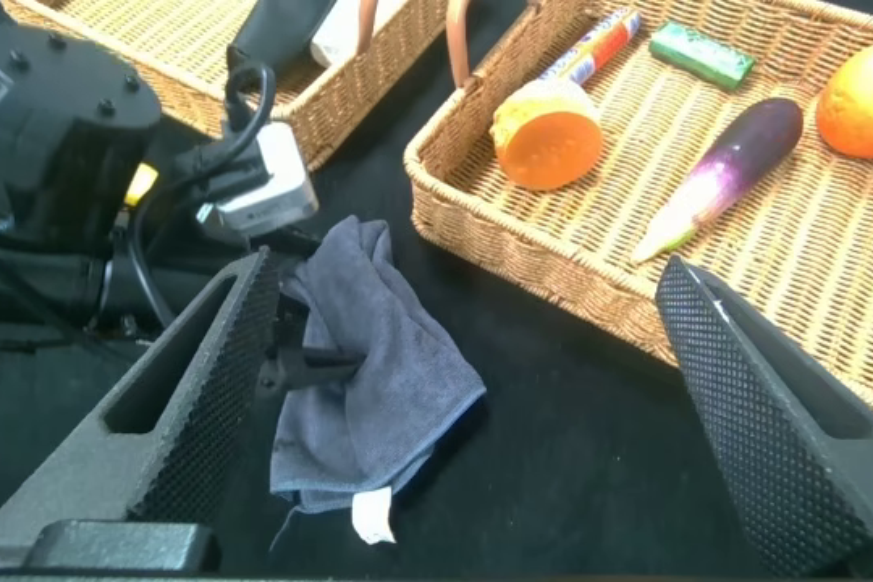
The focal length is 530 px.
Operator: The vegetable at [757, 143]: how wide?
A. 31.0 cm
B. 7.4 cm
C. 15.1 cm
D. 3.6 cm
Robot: D. 3.6 cm
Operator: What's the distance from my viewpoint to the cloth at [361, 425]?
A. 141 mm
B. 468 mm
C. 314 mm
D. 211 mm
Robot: C. 314 mm
